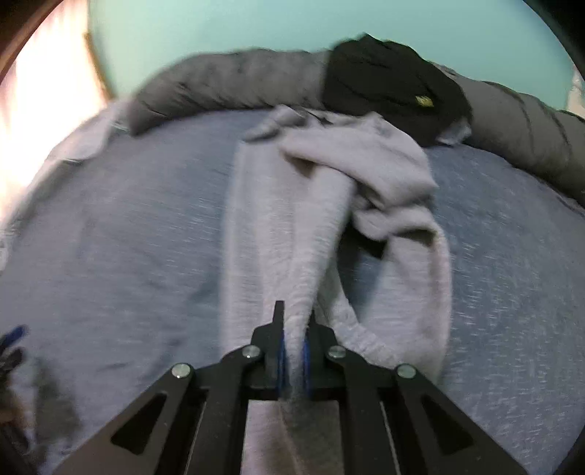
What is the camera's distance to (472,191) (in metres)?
0.28

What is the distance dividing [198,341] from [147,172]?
41.6 cm

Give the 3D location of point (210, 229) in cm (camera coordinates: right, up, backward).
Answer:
(-10.2, 2.2, -26.9)

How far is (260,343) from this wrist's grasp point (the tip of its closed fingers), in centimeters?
4.8

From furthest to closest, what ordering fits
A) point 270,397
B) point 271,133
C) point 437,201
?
point 271,133
point 437,201
point 270,397

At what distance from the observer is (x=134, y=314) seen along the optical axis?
0.20 m

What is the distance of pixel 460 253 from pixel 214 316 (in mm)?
276

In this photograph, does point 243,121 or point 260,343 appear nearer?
point 260,343

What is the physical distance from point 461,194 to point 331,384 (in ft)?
1.16

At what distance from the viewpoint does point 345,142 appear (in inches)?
8.91

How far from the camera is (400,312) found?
15.5 centimetres

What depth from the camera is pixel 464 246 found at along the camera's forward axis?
213 millimetres

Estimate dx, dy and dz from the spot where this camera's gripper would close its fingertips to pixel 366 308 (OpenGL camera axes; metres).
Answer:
(0.058, -0.013, -0.038)

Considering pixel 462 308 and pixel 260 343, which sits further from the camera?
pixel 462 308

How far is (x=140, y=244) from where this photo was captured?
26.5 centimetres

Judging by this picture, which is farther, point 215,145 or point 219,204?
point 215,145

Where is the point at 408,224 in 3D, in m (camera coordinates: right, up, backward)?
(0.105, 0.020, -0.182)

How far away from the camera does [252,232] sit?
0.24m

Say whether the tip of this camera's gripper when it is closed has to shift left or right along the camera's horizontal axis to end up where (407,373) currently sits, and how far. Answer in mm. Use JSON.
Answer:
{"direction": "right", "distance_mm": 39}

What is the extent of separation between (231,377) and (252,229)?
19.7cm

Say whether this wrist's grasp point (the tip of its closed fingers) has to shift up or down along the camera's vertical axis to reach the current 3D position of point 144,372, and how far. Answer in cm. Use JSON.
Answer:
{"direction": "down", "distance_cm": 8.6}

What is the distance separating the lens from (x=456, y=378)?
5.01 inches

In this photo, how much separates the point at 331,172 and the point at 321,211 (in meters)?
0.06

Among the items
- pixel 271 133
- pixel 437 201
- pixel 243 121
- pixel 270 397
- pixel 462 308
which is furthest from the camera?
pixel 243 121

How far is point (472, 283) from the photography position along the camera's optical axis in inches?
7.13

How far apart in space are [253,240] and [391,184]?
0.499ft

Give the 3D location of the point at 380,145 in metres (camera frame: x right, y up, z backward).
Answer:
(0.102, 0.118, -0.225)
